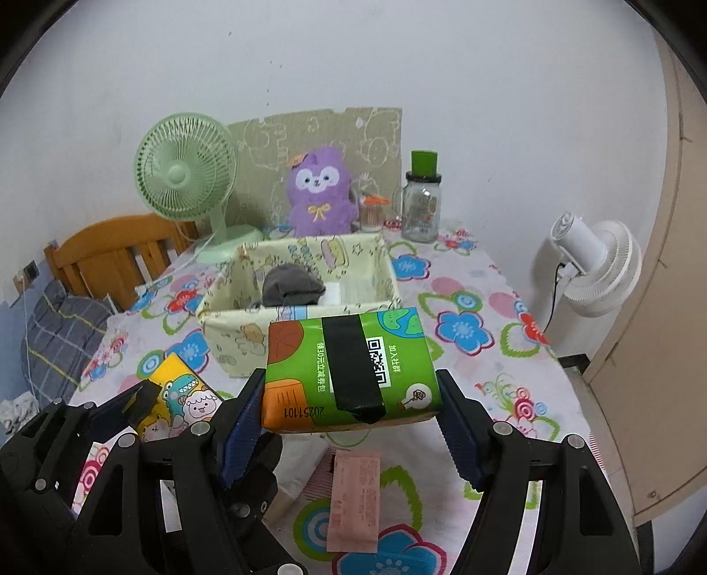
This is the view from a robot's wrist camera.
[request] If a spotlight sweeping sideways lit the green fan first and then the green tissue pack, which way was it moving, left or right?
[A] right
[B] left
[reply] A
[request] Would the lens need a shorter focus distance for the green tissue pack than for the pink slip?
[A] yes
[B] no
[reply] A
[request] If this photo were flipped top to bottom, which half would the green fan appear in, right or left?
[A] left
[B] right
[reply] A
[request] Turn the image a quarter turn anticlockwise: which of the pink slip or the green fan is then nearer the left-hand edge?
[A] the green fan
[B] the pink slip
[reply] A
